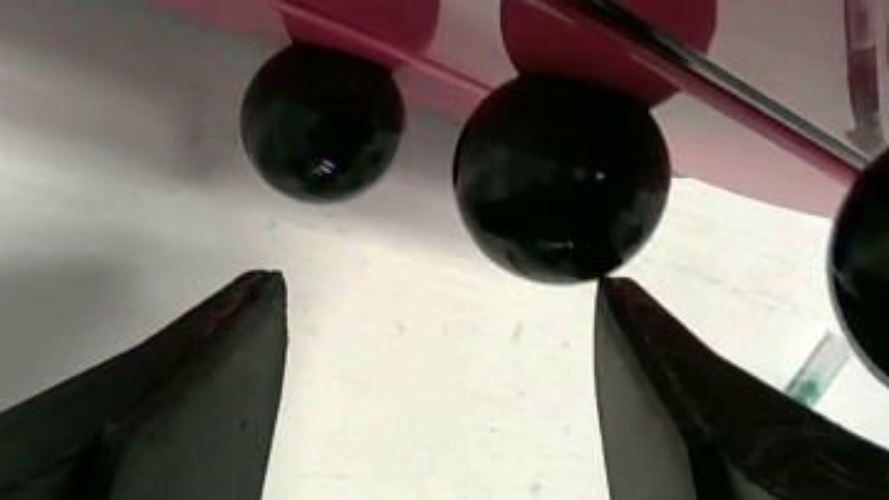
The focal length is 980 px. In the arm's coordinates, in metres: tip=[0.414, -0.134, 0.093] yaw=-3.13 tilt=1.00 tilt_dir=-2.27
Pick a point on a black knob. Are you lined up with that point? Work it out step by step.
Black knob: at (558, 179)
Where the gripper would land, going straight down: (185, 218)
Offset right in the picture ≈ 0.000 m
Offset up in the picture ≈ 0.021 m
Picture right, in the arm's axes = (cos(yaw), sin(yaw)) = (cos(-3.13), sin(-3.13)) = (-1.000, -0.012)
Picture up, in the arm's axes = (-sin(yaw), cos(yaw)) = (0.012, -1.000)
Move = offset right × picture right + offset up × picture up = 0.000 × (-1.000, -0.012) + 0.021 × (0.012, -1.000) = (0.000, -0.021) m
Goal = tip + move = (0.414, -0.134) + (0.000, -0.021) = (0.414, -0.155) m
Distance to move = √(0.000² + (-0.021)²) = 0.021 m
Lined up (within 0.02 m)? 0.021 ≥ 0.02, so no
